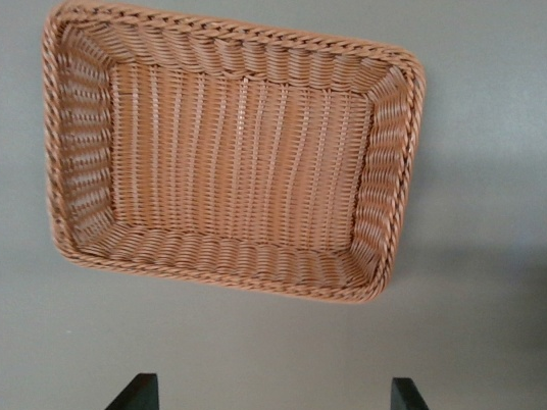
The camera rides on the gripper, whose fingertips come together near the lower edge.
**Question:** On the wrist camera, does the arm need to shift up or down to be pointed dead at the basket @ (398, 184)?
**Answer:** up

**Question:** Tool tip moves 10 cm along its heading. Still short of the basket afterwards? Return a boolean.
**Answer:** true

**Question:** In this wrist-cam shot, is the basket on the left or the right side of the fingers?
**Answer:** right

